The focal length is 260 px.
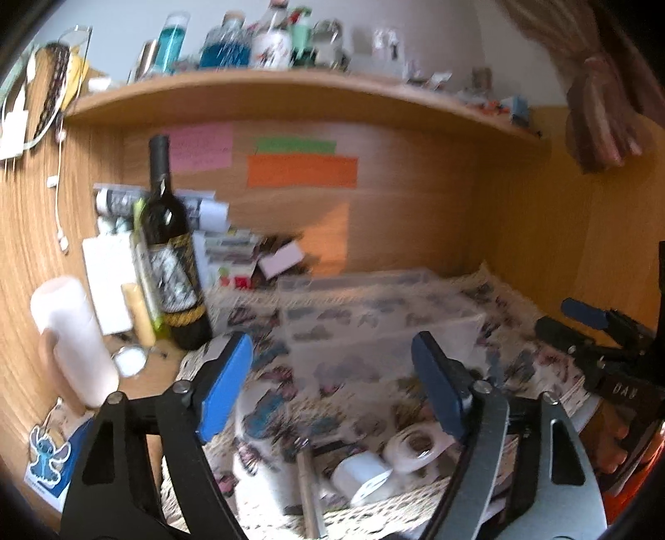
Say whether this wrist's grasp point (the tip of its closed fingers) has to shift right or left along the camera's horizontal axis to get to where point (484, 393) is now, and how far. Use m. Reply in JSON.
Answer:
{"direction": "right", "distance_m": 0.047}

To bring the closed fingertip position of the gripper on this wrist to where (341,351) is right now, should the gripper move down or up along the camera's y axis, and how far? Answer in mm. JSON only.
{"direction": "down", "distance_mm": 49}

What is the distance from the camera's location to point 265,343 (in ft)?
1.072

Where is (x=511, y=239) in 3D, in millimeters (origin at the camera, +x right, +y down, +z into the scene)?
(373, -62, 436)

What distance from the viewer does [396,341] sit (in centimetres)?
26.3

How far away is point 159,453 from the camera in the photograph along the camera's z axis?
155mm

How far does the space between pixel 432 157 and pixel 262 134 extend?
0.347m

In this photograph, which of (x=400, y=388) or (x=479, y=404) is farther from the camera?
(x=400, y=388)

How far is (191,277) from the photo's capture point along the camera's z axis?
28.6 centimetres

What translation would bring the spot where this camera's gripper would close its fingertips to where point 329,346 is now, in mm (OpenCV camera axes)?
(-2, 41, 110)

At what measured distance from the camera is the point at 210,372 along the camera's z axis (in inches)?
3.08

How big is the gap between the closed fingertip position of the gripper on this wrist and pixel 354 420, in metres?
0.155

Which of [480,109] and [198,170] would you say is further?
[198,170]

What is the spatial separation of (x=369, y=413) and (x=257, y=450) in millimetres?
120

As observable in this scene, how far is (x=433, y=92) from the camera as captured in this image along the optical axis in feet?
0.765

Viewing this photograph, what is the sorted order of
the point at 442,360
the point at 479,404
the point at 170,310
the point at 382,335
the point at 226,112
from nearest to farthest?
1. the point at 479,404
2. the point at 442,360
3. the point at 382,335
4. the point at 170,310
5. the point at 226,112

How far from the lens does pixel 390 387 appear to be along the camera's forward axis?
26.9 centimetres

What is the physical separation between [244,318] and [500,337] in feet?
1.374

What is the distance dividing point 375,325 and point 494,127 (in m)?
0.357

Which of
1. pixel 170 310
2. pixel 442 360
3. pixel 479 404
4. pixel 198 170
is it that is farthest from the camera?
pixel 198 170

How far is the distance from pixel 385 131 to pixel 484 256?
35.5cm

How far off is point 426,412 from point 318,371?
0.129m

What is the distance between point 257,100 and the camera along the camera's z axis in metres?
0.266

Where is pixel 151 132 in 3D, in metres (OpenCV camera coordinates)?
(-0.329, -0.248, 0.328)

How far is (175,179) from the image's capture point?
1.245ft

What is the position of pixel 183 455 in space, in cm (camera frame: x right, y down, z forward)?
(-3.7, 4.6, 4.2)
